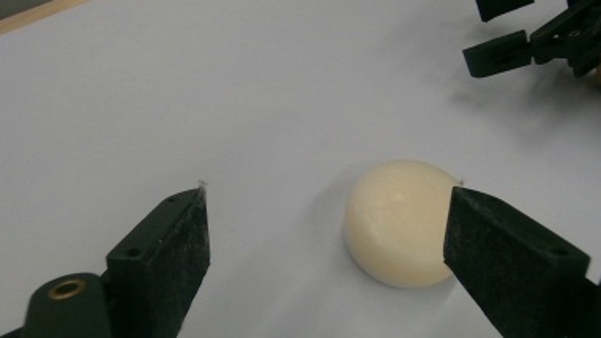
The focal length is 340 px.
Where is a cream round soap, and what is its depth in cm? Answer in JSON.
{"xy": [396, 209], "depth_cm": 16.9}
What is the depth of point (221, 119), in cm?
25.3
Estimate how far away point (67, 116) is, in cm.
25.4
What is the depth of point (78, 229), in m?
0.200
